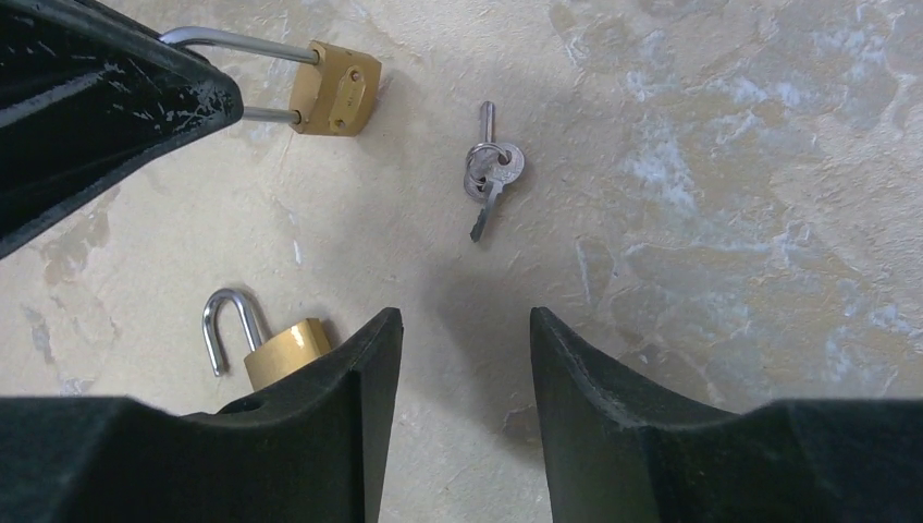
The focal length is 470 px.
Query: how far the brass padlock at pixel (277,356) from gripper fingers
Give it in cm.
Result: 7.7 cm.
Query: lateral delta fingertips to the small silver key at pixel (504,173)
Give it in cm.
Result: 1.3 cm right.
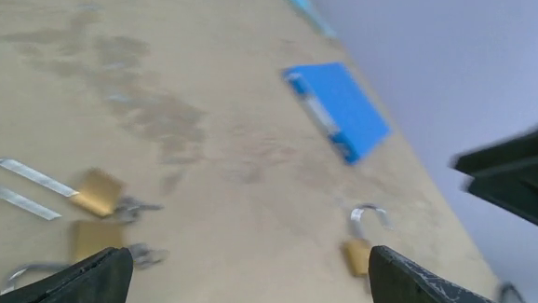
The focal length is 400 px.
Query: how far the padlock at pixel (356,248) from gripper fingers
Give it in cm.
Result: 32.6 cm.
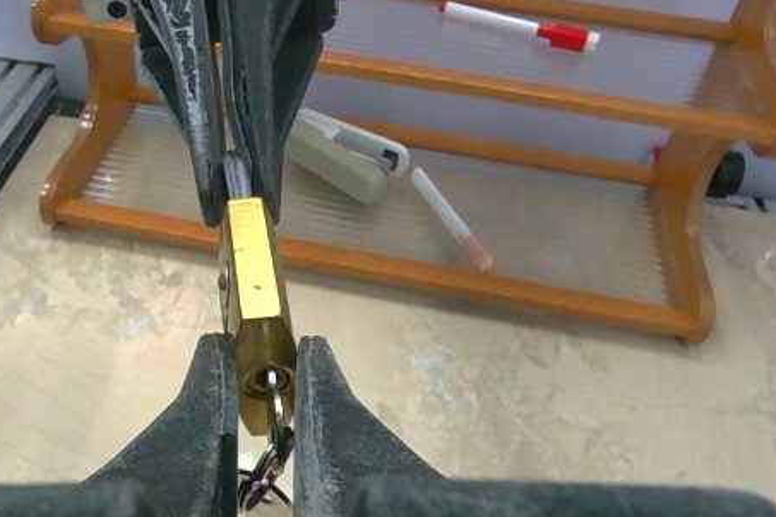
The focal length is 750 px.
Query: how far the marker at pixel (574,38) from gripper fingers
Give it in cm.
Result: 44.7 cm.
